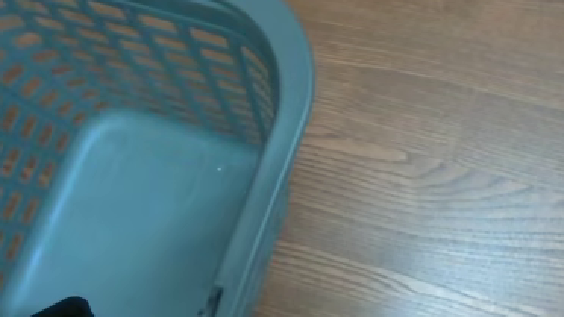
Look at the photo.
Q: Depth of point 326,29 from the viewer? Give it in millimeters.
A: 558 mm
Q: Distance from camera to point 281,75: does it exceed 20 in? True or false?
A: false
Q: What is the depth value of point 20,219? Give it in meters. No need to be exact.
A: 0.50 m
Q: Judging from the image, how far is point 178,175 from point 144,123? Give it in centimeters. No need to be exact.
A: 7 cm
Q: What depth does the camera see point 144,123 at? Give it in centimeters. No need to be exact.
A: 54 cm
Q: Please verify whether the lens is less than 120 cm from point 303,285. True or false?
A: true
